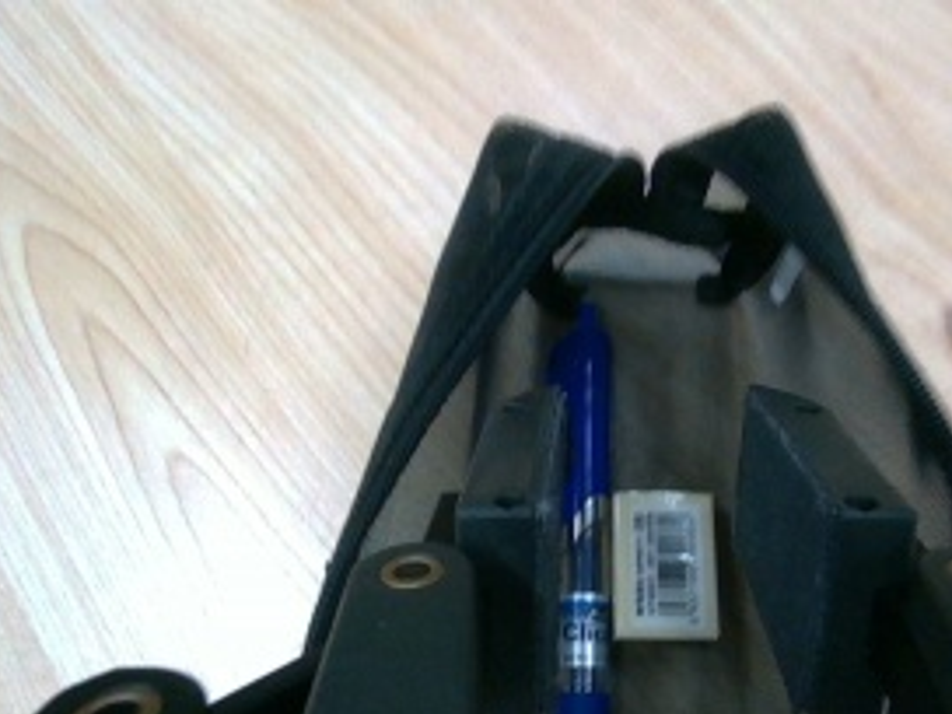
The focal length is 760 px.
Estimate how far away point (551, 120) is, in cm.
22.7
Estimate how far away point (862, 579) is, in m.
0.071
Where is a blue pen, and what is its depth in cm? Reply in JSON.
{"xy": [579, 372], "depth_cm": 18.8}
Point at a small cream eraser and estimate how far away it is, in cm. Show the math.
Location: (663, 516)
Edge pixels: (666, 491), (666, 638)
Size in pixels = 638 − 491 = 147 px
True size ≈ 3.2 cm
Distance from the camera = focal length × true size / size in pixels = 760 × 3.2 / 147 = 16.5 cm
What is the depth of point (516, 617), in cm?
7.7
